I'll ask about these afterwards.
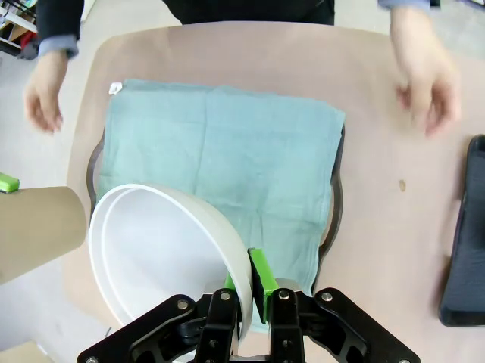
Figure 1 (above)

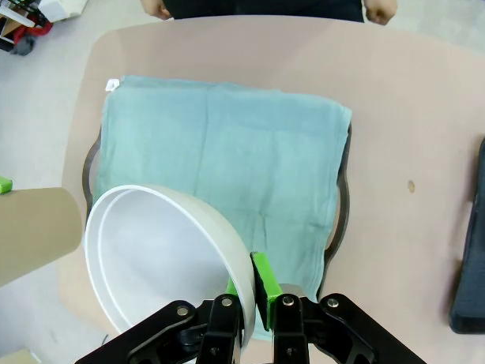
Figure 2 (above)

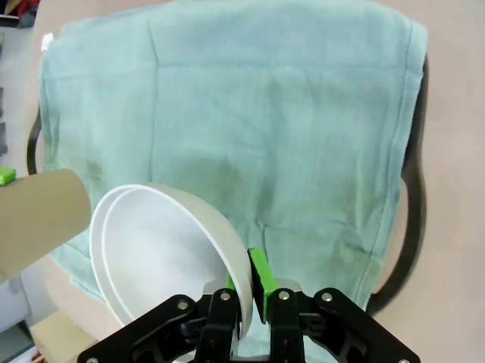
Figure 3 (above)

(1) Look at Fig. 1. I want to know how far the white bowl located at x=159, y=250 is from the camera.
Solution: 17.1 cm
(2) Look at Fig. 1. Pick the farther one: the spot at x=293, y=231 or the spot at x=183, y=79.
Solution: the spot at x=183, y=79
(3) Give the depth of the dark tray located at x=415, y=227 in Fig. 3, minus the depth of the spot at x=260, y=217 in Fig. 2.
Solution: -24.0 cm
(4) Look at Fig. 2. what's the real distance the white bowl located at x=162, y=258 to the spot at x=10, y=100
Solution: 284.0 cm
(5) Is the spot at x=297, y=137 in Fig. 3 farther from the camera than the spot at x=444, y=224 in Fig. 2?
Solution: no
